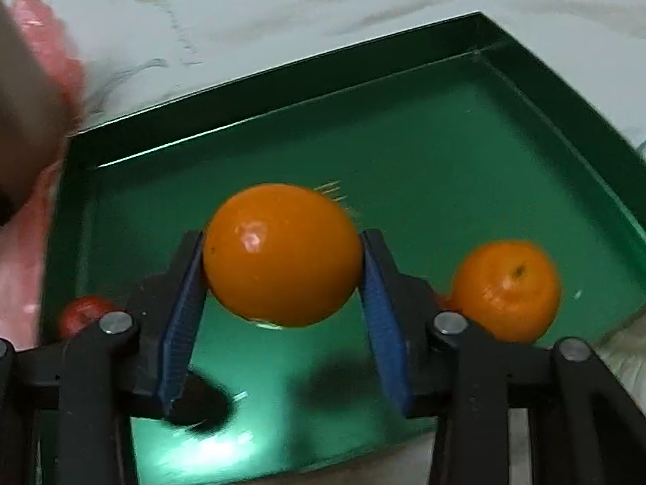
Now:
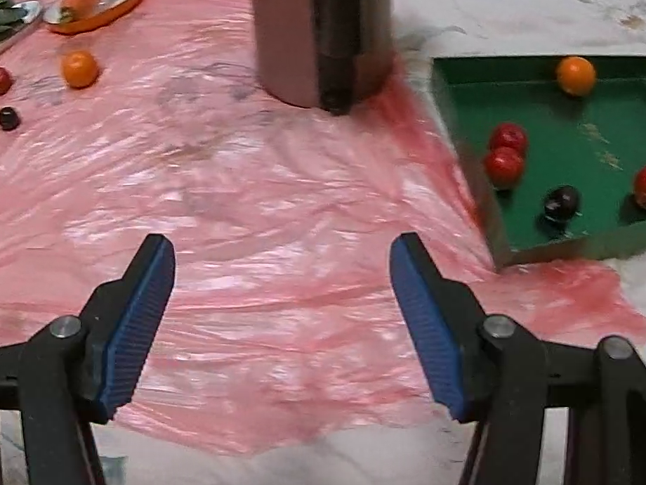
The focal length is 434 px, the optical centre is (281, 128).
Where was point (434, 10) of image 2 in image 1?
[143, 40]
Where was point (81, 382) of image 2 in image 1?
on the gripper
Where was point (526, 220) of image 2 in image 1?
hidden
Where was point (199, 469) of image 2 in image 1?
out of view
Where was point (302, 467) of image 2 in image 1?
out of view
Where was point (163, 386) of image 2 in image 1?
out of view
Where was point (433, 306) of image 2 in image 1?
on the gripper
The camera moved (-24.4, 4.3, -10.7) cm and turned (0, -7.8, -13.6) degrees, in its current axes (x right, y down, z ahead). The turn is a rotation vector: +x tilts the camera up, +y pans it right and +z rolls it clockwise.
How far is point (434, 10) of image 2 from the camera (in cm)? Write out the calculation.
Match in image 1: (143, 40)
Lens distortion: too large to triangulate
Estimated depth ~ 50.6 cm
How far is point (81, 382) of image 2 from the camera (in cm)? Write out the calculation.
Match in image 1: it moves with the camera, so can't triangulate
Estimated depth ~ 6.2 cm
